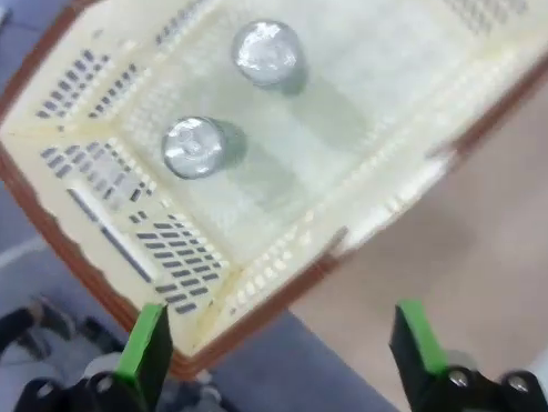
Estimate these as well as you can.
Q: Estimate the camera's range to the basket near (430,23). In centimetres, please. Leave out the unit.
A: 38
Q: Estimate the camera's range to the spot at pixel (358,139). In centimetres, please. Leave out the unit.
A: 41
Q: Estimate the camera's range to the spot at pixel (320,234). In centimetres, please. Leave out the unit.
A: 30
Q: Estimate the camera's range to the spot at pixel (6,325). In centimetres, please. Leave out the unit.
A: 132
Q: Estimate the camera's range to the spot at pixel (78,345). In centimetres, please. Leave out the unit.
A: 156
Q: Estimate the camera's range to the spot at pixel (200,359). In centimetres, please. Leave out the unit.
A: 26
